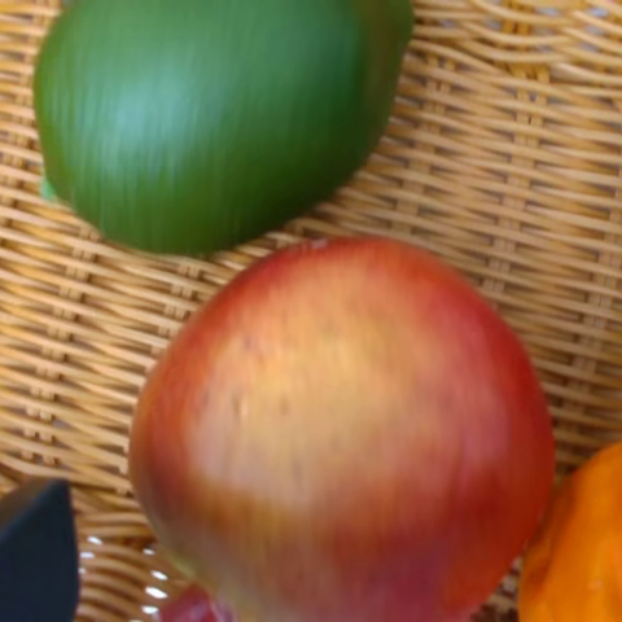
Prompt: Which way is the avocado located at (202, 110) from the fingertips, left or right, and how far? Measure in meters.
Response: Roughly 0.032 m left.

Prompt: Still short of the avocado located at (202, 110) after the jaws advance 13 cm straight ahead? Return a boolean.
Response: false

